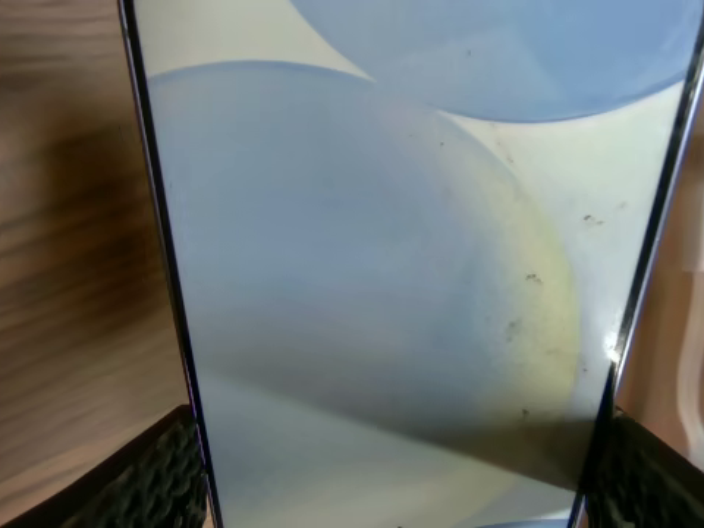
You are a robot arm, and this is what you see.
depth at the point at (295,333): 8 centimetres
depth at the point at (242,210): 7 centimetres
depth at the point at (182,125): 7 centimetres
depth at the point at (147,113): 7 centimetres
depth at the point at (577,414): 8 centimetres
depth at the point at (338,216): 7 centimetres
